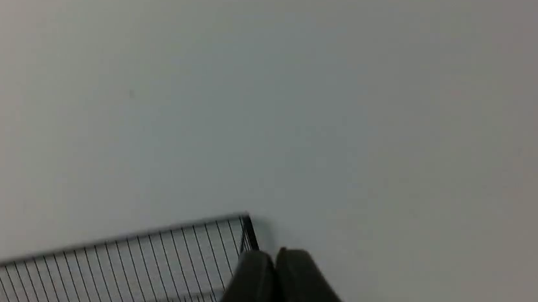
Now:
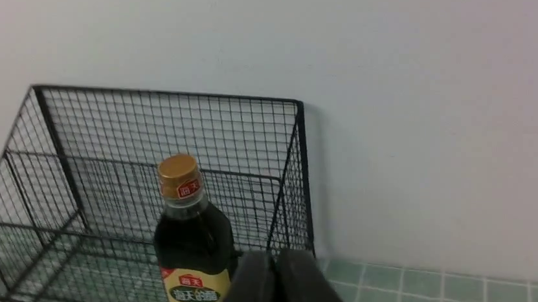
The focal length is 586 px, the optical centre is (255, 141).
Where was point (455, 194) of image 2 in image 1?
[435, 287]
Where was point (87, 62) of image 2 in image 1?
[14, 224]
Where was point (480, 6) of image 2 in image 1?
[395, 70]
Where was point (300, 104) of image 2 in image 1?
[247, 218]
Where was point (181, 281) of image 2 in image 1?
out of view
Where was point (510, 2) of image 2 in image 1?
[422, 60]
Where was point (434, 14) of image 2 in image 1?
[354, 88]
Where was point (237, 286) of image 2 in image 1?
on the gripper
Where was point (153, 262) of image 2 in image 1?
out of view
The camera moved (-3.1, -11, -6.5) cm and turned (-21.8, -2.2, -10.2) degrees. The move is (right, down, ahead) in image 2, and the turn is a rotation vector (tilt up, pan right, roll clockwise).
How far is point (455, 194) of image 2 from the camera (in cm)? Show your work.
Match in image 1: (435, 287)
Lens distortion: small
Without the rotation = (435, 287) rotated by (21.8, 2.2, 10.2) degrees = (446, 93)
Parallax in y = 93 - 194 = -101 px
Pixels from centre = 93 - 141 = -48 px
Depth = (focal length * move down - pixels from centre * move ahead) / parallax = (586 * (-11) - (-48) * (-6.5)) / (-101) = (-6446 - 312) / (-101) = -6758 / (-101) = 66.9 cm
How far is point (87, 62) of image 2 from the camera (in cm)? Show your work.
Match in image 1: (14, 224)
Lens distortion: small
Without the rotation = (14, 224) rotated by (21.8, 2.2, 10.2) degrees = (42, -44)
Parallax in y = -44 - 62 = -106 px
Pixels from centre = -44 - 141 = -185 px
Depth = (focal length * move down - pixels from centre * move ahead) / parallax = (586 * (-11) - (-185) * (-6.5)) / (-106) = (-6446 - 1202.5) / (-106) = -7648.5 / (-106) = 72.2 cm
